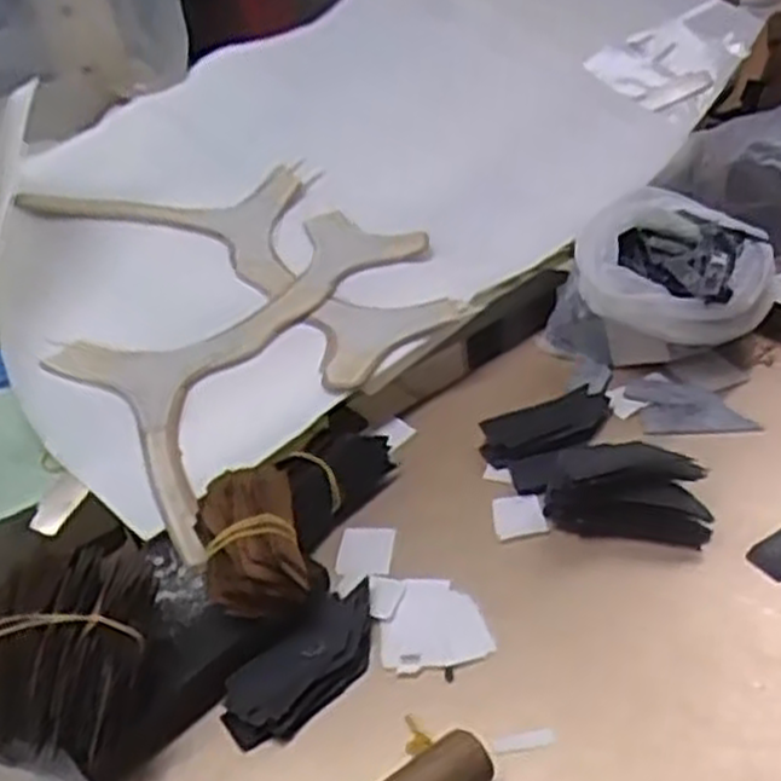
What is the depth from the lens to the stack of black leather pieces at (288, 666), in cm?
41.3
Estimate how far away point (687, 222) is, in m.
0.56
